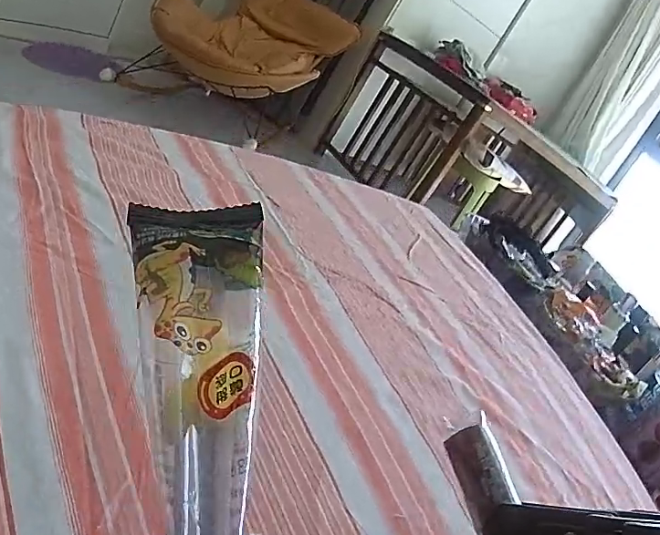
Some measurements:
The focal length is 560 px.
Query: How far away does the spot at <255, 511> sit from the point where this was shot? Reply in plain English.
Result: That's 0.27 m.
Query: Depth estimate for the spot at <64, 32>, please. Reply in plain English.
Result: The depth is 2.38 m.
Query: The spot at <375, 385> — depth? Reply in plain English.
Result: Roughly 0.43 m.
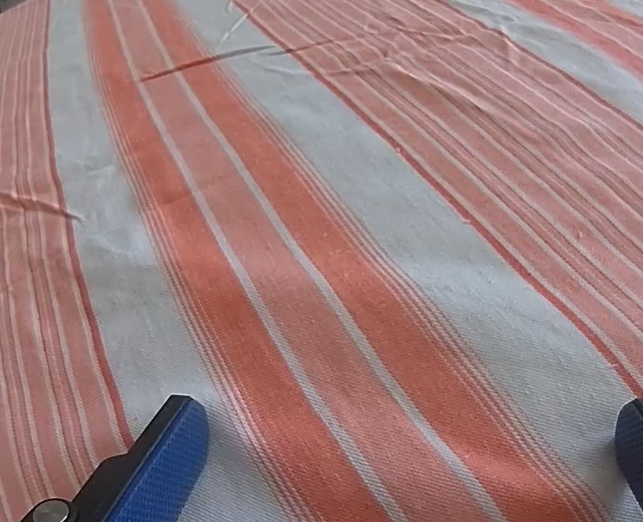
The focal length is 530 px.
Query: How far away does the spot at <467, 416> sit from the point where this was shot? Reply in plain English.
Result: That's 0.11 m.
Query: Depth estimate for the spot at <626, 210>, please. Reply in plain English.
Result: The depth is 0.14 m.
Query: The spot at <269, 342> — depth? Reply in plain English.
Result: Roughly 0.13 m.
